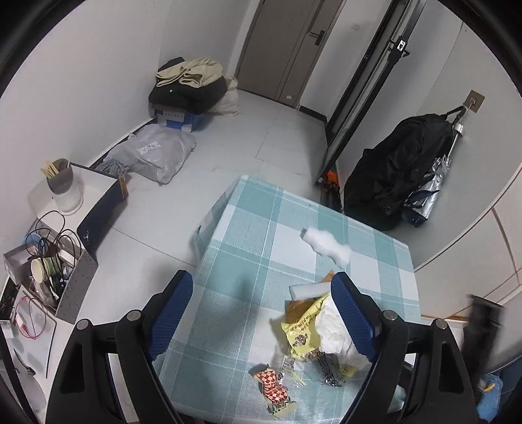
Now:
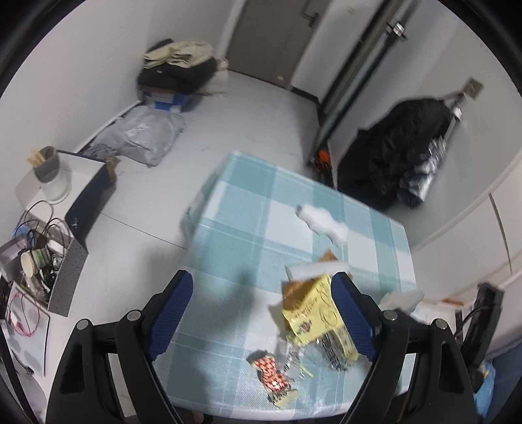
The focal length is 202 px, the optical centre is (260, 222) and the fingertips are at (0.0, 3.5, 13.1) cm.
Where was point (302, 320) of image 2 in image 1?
[298, 333]
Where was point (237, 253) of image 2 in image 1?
[242, 273]
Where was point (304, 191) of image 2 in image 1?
[309, 214]
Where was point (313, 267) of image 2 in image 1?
[315, 286]
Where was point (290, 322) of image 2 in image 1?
[287, 334]
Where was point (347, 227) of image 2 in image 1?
[350, 249]
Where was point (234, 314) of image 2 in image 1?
[238, 329]
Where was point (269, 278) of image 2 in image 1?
[273, 297]
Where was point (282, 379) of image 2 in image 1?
[281, 391]
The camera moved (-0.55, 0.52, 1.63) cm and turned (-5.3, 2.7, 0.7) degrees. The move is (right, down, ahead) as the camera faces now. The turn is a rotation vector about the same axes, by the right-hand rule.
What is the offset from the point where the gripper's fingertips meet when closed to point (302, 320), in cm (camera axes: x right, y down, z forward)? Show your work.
Same point in image 1: (298, 333)
Lens distortion: too large to triangulate
Estimated depth ~ 17.9 cm
Right of the camera ~ 4.2 cm
Down from the camera ~ 9.8 cm
Offset = (right, down, depth) - fingertips = (4.2, 9.8, 17.9) - (0.0, 3.5, 13.1) = (4.2, 6.3, 4.8) cm
If I closed now, would that point be between the fingertips? no
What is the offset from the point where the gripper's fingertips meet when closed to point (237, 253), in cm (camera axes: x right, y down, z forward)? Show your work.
Same point in image 1: (242, 273)
Lens distortion: small
Without the rotation = (242, 273) rotated by (5.3, -2.7, -0.7) degrees = (233, 254)
Shift in x = 233 - 237 = -4 px, too small to triangulate
Estimated depth ~ 23.7 cm
Right of the camera = (x - centre x) * depth / focal length = (237 - 260) * 23.7 / 202 = -2.7 cm
Down from the camera = (y - centre y) * depth / focal length = (253 - 222) * 23.7 / 202 = 3.6 cm
Offset = (right, down, depth) - fingertips = (-2.7, 3.6, 23.7) - (0.0, 3.5, 13.1) = (-2.7, 0.1, 10.6) cm
If I closed now, would that point be between the fingertips? no
